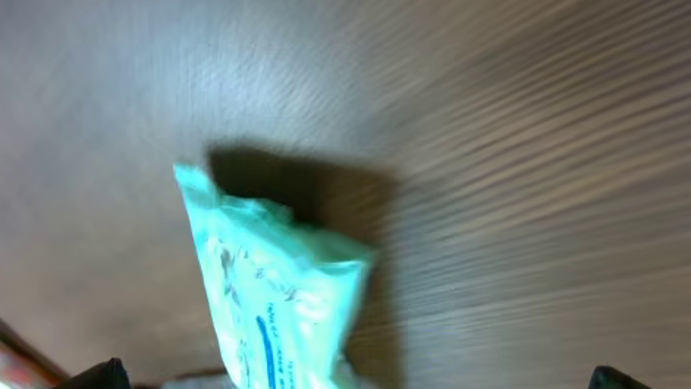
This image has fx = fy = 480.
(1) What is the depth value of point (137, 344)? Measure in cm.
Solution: 28.0 cm
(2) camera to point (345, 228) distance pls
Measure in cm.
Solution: 17.3 cm
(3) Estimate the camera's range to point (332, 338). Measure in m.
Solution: 0.153 m
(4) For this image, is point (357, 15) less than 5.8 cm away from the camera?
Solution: No
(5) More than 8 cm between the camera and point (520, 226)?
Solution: Yes
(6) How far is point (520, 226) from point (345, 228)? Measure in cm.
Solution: 6.0 cm
